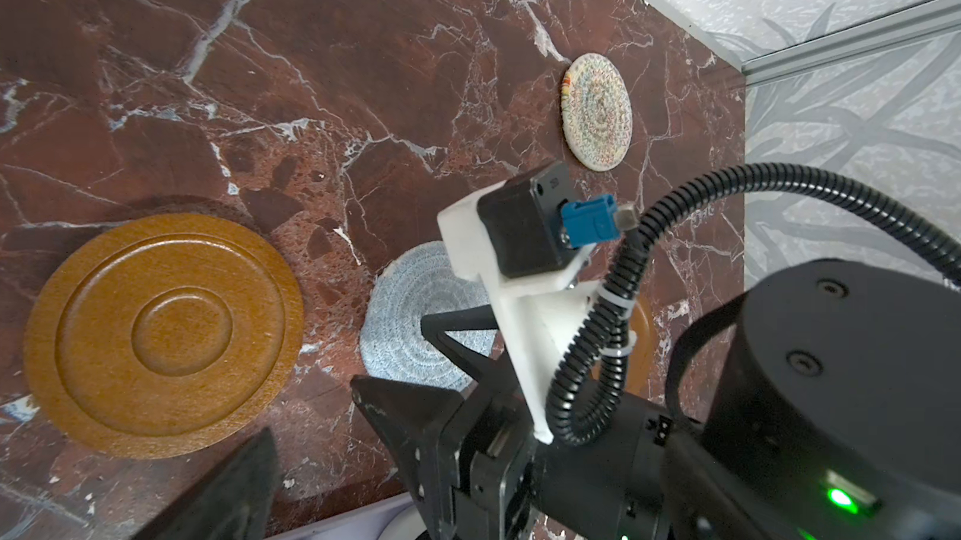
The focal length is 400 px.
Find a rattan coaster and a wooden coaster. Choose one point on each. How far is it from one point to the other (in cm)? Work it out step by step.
Rattan coaster: at (594, 92), depth ≈ 39.0 cm
Wooden coaster: at (166, 319), depth ≈ 19.5 cm
Difference across the image ≈ 31.7 cm
Depth difference = 39.0 − 19.5 = 19.5 cm
Distance = √(difference across the image² + depth difference²) = √(31.7² + 19.5²) = 37.2 cm
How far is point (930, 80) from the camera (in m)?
0.510
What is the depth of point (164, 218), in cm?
19.1
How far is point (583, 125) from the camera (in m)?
0.379
